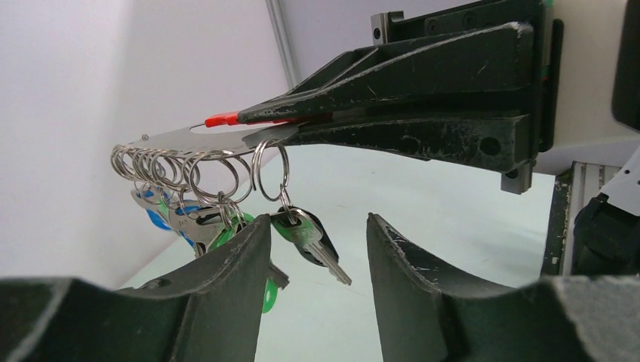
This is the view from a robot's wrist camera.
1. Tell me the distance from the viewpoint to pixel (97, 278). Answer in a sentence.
From the viewpoint of this photo, pixel (97, 278) is 63.5 centimeters away.
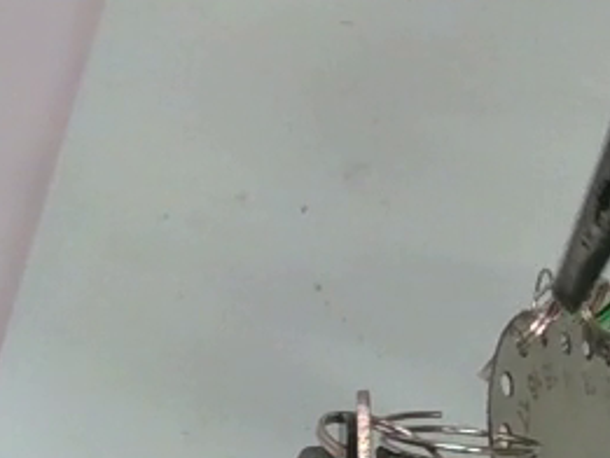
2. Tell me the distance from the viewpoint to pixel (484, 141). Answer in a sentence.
From the viewpoint of this photo, pixel (484, 141) is 48.4 centimeters away.
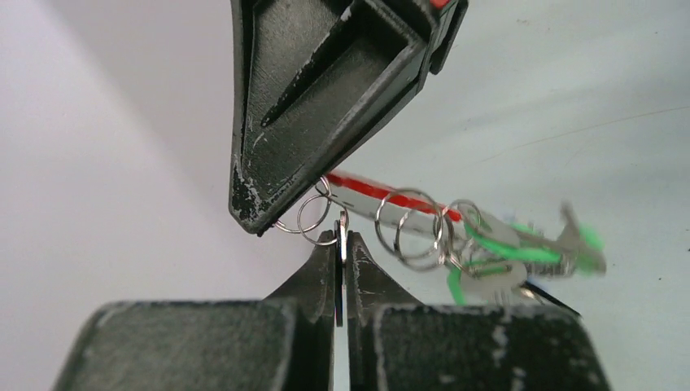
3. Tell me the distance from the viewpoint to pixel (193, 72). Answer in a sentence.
From the viewpoint of this photo, pixel (193, 72) is 62.1 centimeters away.
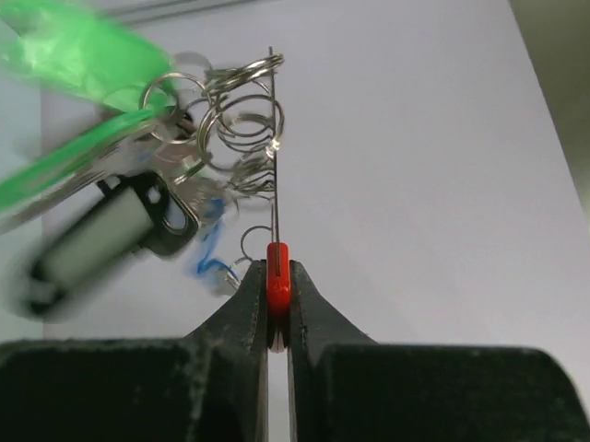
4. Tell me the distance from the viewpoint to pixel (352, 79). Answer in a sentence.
From the viewpoint of this photo, pixel (352, 79) is 73.7 centimeters away.
